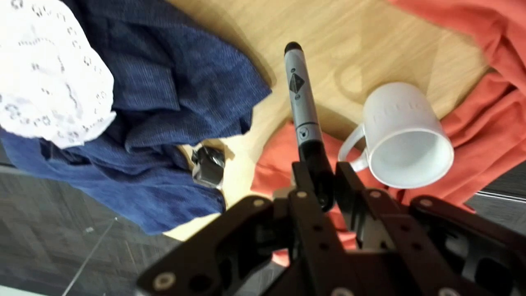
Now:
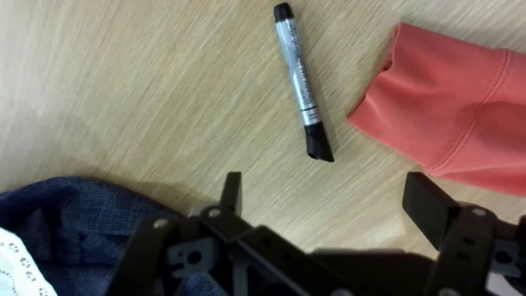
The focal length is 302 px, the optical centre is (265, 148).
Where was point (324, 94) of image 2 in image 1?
out of view
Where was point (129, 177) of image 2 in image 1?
out of view
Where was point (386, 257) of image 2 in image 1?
on the gripper
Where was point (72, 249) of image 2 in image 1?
[101, 34]
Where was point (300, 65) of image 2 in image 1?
out of view
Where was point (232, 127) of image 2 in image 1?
out of view
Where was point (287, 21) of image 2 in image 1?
out of view
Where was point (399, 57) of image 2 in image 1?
out of view
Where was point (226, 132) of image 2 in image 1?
out of view
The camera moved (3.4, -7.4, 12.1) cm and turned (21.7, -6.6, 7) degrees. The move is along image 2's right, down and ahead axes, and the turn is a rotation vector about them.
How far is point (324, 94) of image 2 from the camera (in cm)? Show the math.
Match in image 1: out of view, so can't triangulate
Depth by eye ≈ 25.6 cm
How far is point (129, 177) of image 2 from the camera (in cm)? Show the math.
Match in image 1: out of view, so can't triangulate
Depth by eye ≈ 33.5 cm
